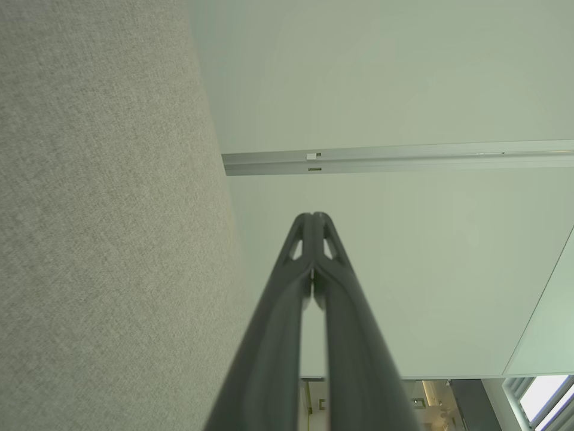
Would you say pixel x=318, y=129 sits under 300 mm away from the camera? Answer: no
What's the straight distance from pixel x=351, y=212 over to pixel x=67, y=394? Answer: about 694 mm
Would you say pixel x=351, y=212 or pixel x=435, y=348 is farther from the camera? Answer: pixel x=435, y=348
